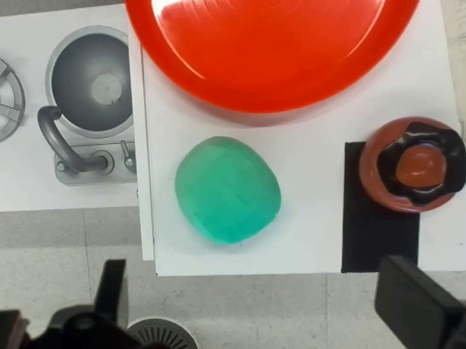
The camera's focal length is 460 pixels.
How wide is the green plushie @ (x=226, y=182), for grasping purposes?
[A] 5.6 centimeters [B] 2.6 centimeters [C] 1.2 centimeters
[A] 5.6 centimeters

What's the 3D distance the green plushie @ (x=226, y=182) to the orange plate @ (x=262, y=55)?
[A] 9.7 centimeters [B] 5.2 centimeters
[A] 9.7 centimeters

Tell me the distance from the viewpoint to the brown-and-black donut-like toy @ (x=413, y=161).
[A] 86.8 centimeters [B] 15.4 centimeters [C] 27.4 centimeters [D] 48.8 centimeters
[C] 27.4 centimeters

